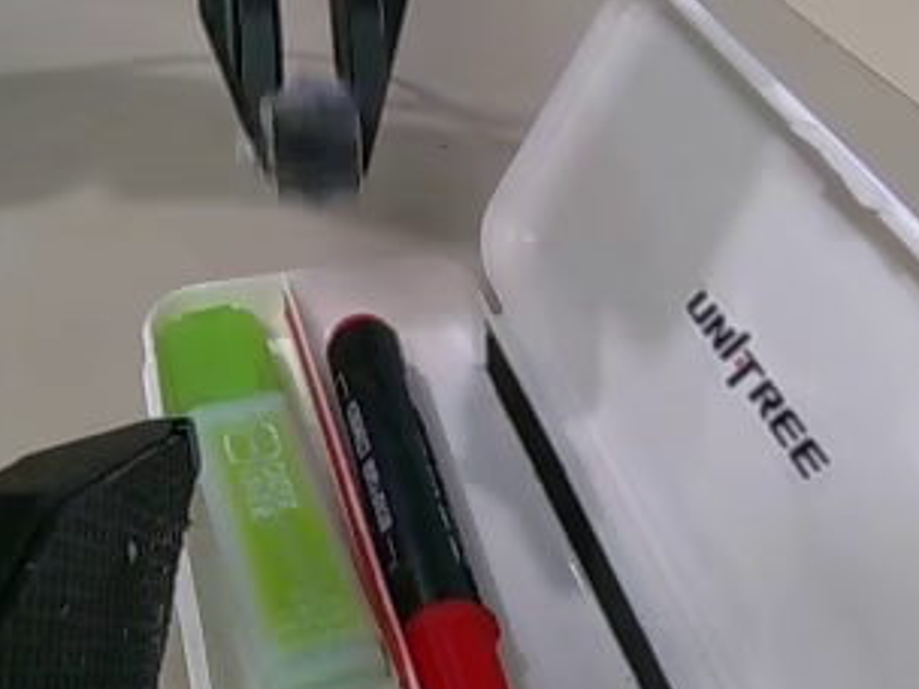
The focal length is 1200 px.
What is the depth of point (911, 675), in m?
0.191
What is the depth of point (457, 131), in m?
0.421
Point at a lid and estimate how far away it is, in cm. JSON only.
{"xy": [766, 373], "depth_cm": 23.0}
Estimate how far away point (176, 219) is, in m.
0.371
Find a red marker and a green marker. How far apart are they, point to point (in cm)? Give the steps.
Red marker: at (448, 630), depth ≈ 23.4 cm
Green marker: at (309, 642), depth ≈ 23.0 cm
Gap across the image ≈ 2.7 cm
Depth gap = 23.4 - 23.0 = 0.4 cm
Total distance = sqrt(gap across the image^2 + depth gap^2) = sqrt(2.7^2 + 0.4^2) = 2.7 cm
